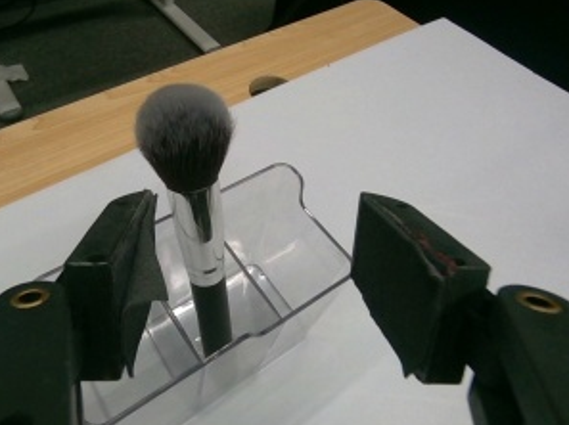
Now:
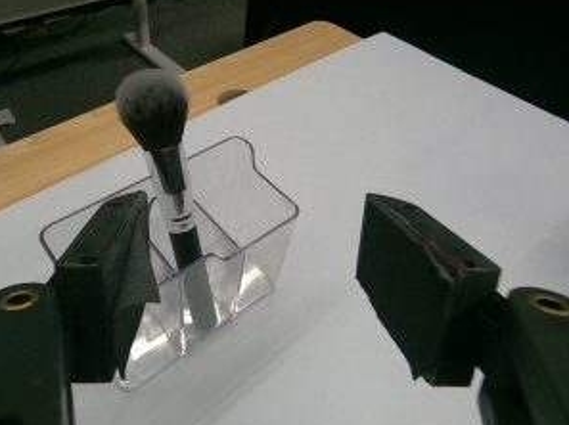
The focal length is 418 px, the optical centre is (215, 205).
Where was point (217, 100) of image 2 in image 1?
[249, 88]
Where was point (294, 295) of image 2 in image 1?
[328, 344]
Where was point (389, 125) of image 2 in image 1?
[447, 135]
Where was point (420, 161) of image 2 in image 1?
[481, 183]
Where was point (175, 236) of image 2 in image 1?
[199, 289]
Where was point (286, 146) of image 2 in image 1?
[327, 153]
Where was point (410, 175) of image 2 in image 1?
[470, 199]
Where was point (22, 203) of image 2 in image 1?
[19, 203]
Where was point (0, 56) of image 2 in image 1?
[16, 6]
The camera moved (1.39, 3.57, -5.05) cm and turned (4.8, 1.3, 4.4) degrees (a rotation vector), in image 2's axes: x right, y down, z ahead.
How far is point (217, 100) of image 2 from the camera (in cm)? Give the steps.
In image 1: (249, 88)
Lens distortion: small
With the camera's turn undone = (249, 88) rotated by (-4.8, -1.3, -4.4) degrees = (231, 123)
Parallax in y = 123 - 100 = 23 px
Pixels from centre = 123 - 205 = -82 px
Depth = (focal length * move down - pixels from centre * move ahead) / parallax = (418 * 3.57 - (-82) * (-5.05)) / 23 = (1492.26 - 414.1) / 23 = 1078.16 / 23 = 46.9 cm
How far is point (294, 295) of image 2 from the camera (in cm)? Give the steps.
In image 1: (328, 344)
Lens distortion: small
With the camera's turn undone = (328, 344) rotated by (-4.8, -1.3, -4.4) degrees = (333, 374)
Parallax in y = 374 - 295 = 79 px
Pixels from centre = 374 - 205 = 169 px
Depth = (focal length * move down - pixels from centre * move ahead) / parallax = (418 * 3.57 - 169 * (-5.05)) / 79 = (1492.26 - (-853.45)) / 79 = 2345.71 / 79 = 29.7 cm
